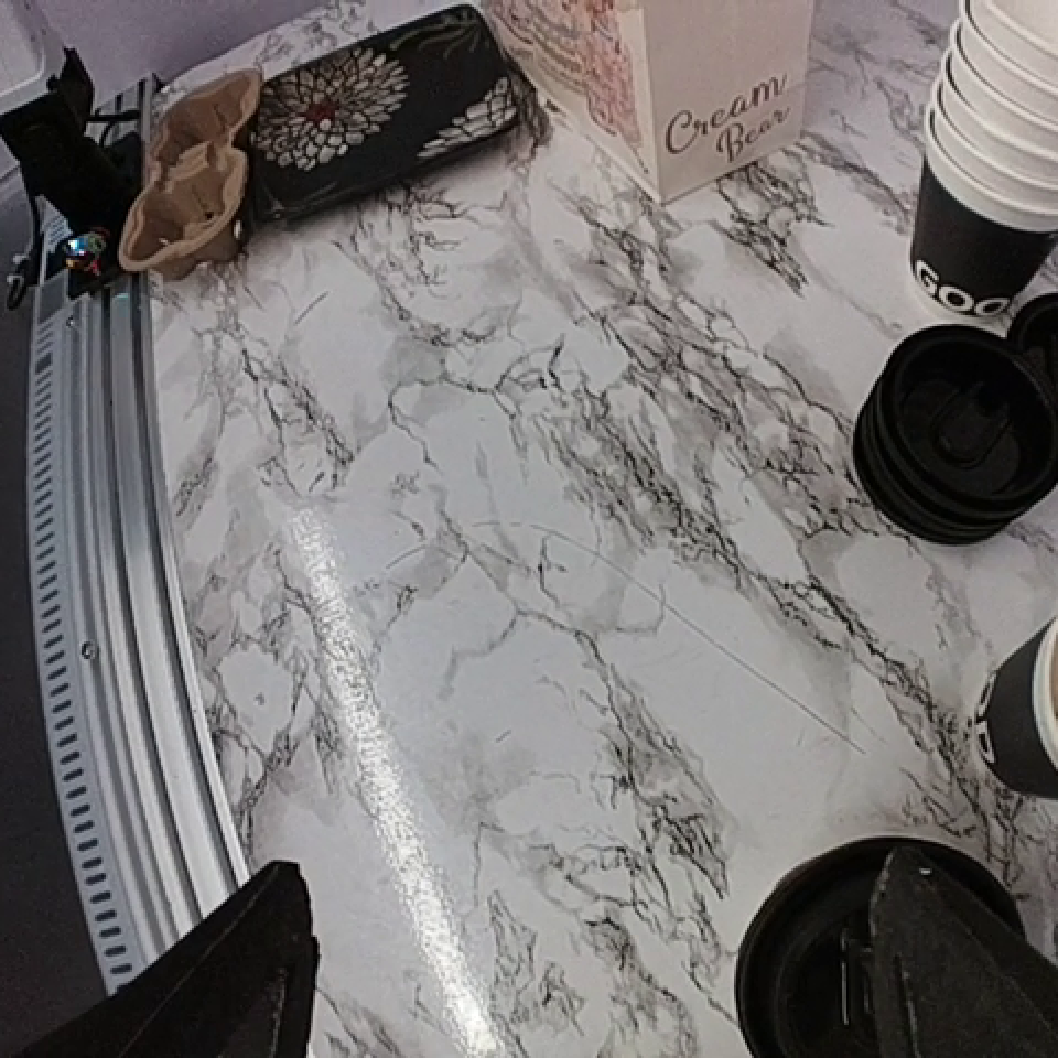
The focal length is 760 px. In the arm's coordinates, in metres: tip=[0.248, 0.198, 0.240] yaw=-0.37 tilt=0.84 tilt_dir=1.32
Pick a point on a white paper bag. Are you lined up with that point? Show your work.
White paper bag: pixel (688, 87)
Where the gripper would land, going straight down: (658, 843)
Gap right in the image ≈ 0.038 m
Gap up in the image ≈ 0.360 m
Image right, in the arm's axes = (cos(yaw), sin(yaw)) = (cos(-0.37), sin(-0.37)) = (0.932, -0.362)
Image up, in the arm's axes = (-sin(yaw), cos(yaw)) = (0.362, 0.932)
Move = gap right × image right + gap up × image up = 0.038 × (0.932, -0.362) + 0.360 × (0.362, 0.932) = (0.166, 0.322) m
Goal = tip + move = (0.248, 0.198) + (0.166, 0.322) = (0.414, 0.520) m
Distance to move = √(0.166² + 0.322²) = 0.362 m
Lined up (within 0.02 m)? 0.362 ≥ 0.02, so no
